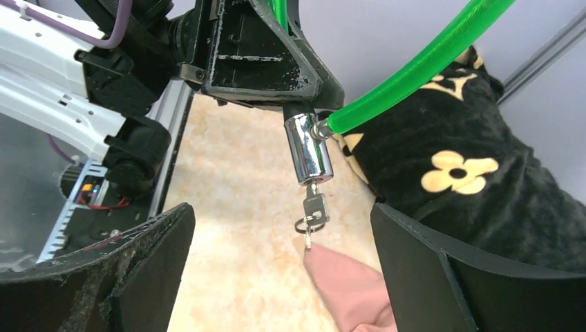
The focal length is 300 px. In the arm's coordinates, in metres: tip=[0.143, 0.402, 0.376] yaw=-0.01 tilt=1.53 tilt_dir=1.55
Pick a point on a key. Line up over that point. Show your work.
Key: pixel (314, 207)
Going straight down, the gripper lands at: (200, 331)
Error right in the picture: about 0.020 m
Error up in the picture: about 0.008 m
Picture right, in the arm's axes = (cos(yaw), sin(yaw)) = (cos(-0.01), sin(-0.01)) = (1.000, -0.010)
Picture up, in the arm's axes = (-sin(yaw), cos(yaw)) = (0.010, 1.000)
Move = error right * picture right + error up * picture up = 0.020 * (1.000, -0.010) + 0.008 * (0.010, 1.000) = (0.020, 0.008) m
New position = tip + move = (0.143, 0.402) + (0.020, 0.008) = (0.163, 0.410) m
Distance to move = sqrt(0.020^2 + 0.008^2) = 0.022 m
Lined up before moving (within 0.02 m)? 0.022 >= 0.02, so no
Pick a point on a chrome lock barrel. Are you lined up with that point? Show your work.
Chrome lock barrel: pixel (309, 149)
Going straight down, the gripper lands at: (200, 331)
Error right in the picture: about 0.012 m
Error up in the picture: about 0.036 m
Picture right, in the arm's axes = (cos(yaw), sin(yaw)) = (cos(-0.01), sin(-0.01)) = (1.000, -0.010)
Picture up, in the arm's axes = (-sin(yaw), cos(yaw)) = (0.010, 1.000)
Move = error right * picture right + error up * picture up = 0.012 * (1.000, -0.010) + 0.036 * (0.010, 1.000) = (0.012, 0.036) m
New position = tip + move = (0.143, 0.402) + (0.012, 0.036) = (0.155, 0.438) m
Distance to move = sqrt(0.012^2 + 0.036^2) = 0.038 m
Lined up (within 0.02 m)? 0.038 >= 0.02, so no
